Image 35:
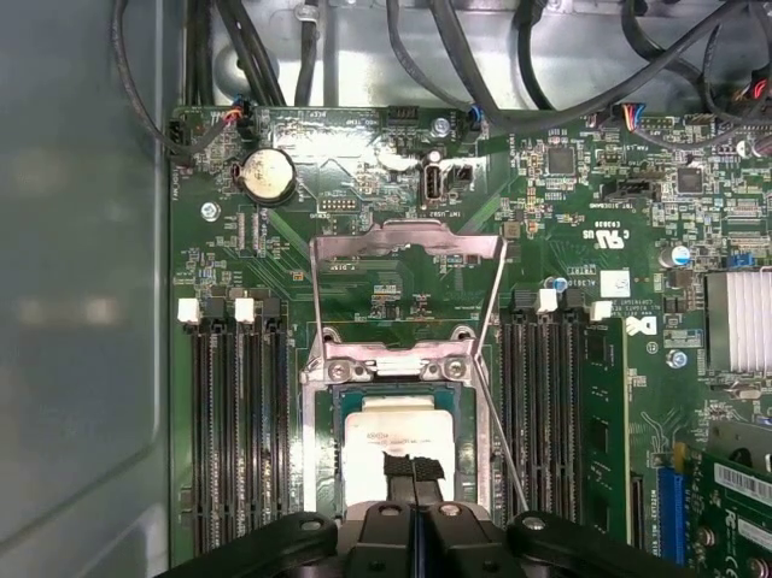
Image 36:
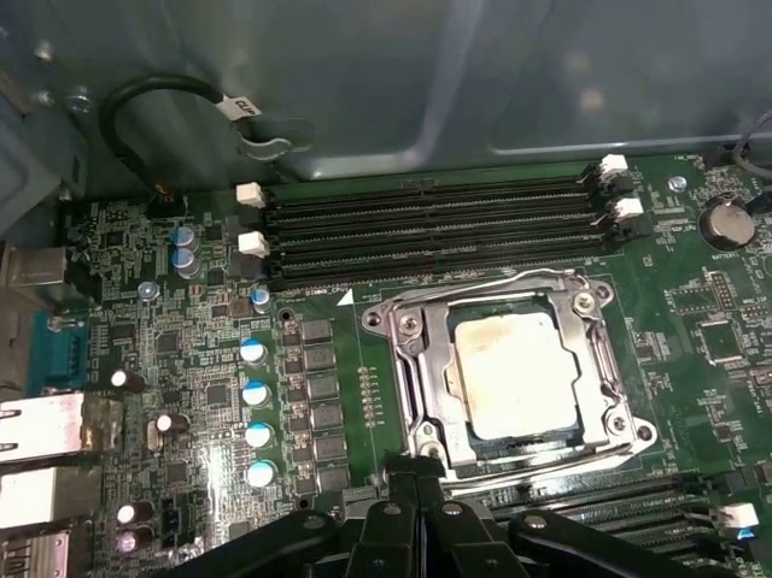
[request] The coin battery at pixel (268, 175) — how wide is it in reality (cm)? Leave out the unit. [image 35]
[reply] 2.5
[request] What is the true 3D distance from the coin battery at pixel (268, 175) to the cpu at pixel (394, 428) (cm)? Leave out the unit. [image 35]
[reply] 11.2
